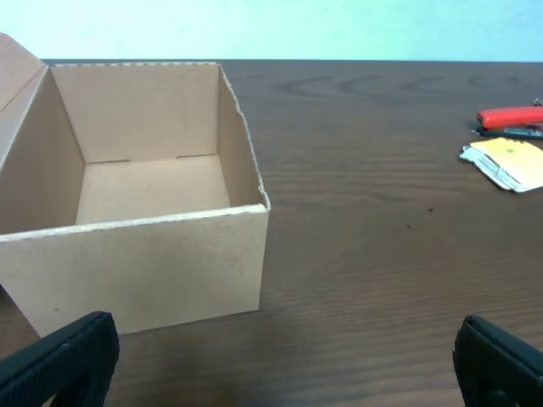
**When packing items in order from the camera's right side to its left side, would the gripper be packed before the notepad?**
no

**Which edge of the image, right or left, is the gripper closer to than the notepad is?**
left

**Would the box seen at [92, 180] be cut away before the middle if you cropped the photo bit by bit from its right side?**
no

**If you stood beside the camera facing the same way as the lens, which side is the box seen at [92, 180] on, left or right?**
left

